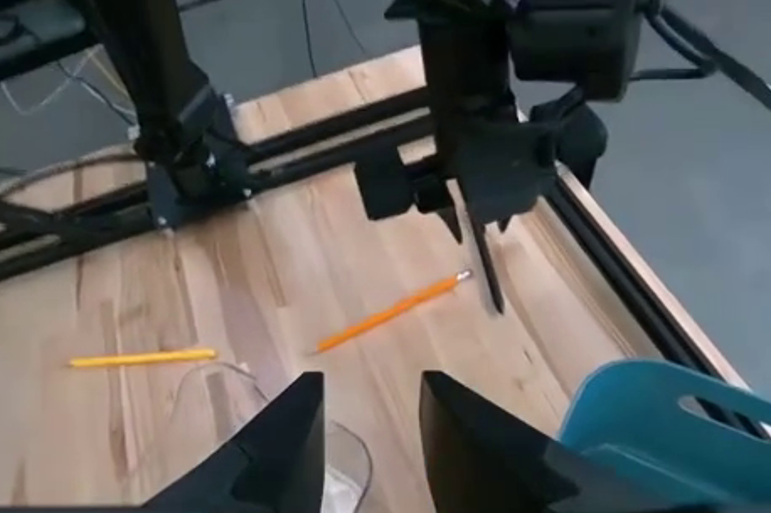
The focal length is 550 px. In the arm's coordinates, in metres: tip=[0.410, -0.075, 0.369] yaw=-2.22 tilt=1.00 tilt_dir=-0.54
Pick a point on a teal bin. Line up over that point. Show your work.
Teal bin: at (699, 461)
Spot straight below the gripper: below the picture
Offset right in the picture ≈ 0.217 m
Offset up in the picture ≈ 0.098 m
Picture right, in the arm's axes = (cos(yaw), sin(yaw)) = (cos(-2.22), sin(-2.22)) = (-0.605, -0.797)
Picture up, in the arm's axes = (-sin(yaw), cos(yaw)) = (0.797, -0.605)
Move = offset right × picture right + offset up × picture up = 0.217 × (-0.605, -0.797) + 0.098 × (0.797, -0.605) = (-0.053, -0.232) m
New position = tip + move = (0.410, -0.075) + (-0.053, -0.232) = (0.357, -0.307) m
Distance to move = √((-0.053)² + (-0.232)²) = 0.238 m
Lined up before moving (within 0.02 m)? 0.238 ≥ 0.02, so no
